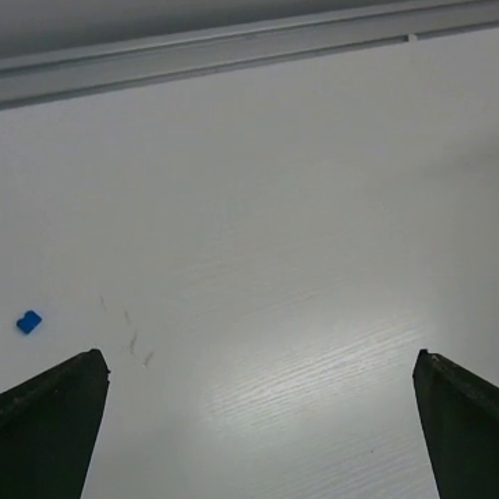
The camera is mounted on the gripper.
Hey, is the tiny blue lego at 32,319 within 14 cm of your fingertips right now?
no
